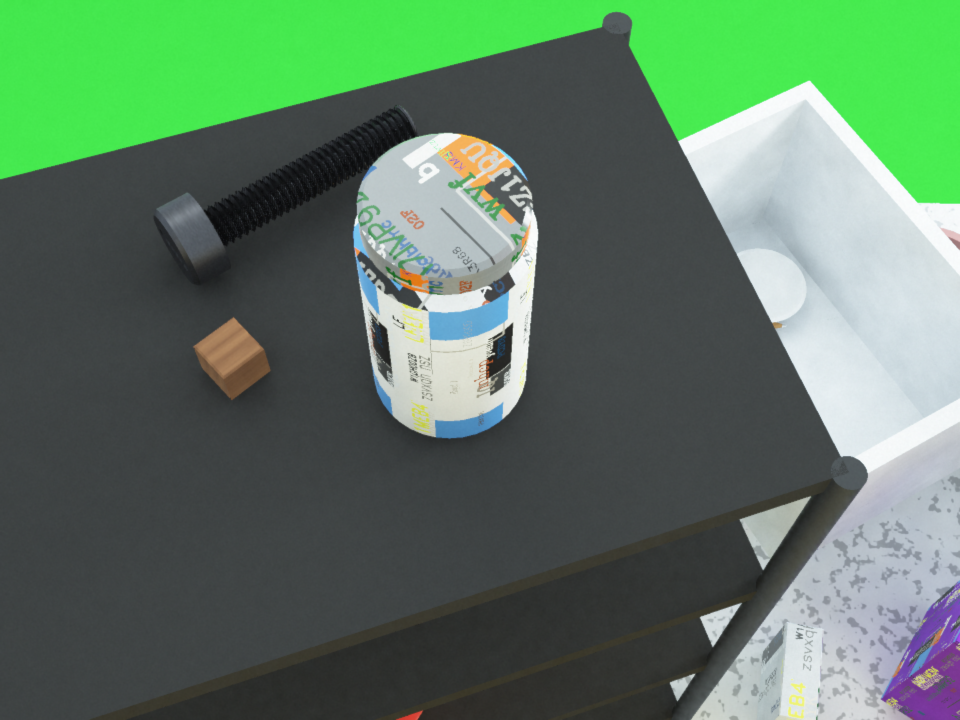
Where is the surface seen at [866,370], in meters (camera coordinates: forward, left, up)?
(1.066, -0.335, -0.009)

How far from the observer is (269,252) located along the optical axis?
1.839 ft

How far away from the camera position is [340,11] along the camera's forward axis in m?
2.359

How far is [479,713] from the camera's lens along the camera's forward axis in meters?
0.764

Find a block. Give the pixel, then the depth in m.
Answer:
[232,358], 0.511 m

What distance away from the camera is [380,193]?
1.372ft

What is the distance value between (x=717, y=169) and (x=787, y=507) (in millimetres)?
287

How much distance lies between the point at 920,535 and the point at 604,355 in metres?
0.571

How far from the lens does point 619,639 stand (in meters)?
0.637

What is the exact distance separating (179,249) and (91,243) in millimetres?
64

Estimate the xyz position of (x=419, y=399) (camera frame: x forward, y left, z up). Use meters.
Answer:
(0.483, 0.024, -0.016)

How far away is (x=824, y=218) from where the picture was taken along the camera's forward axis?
1.048 meters

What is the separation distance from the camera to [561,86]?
608 mm

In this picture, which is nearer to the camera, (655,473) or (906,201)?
(655,473)

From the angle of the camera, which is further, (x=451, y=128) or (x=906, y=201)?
(x=906, y=201)

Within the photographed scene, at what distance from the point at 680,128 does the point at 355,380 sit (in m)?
1.803

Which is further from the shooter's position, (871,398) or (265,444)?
(871,398)

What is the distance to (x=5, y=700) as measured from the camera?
1.525 ft
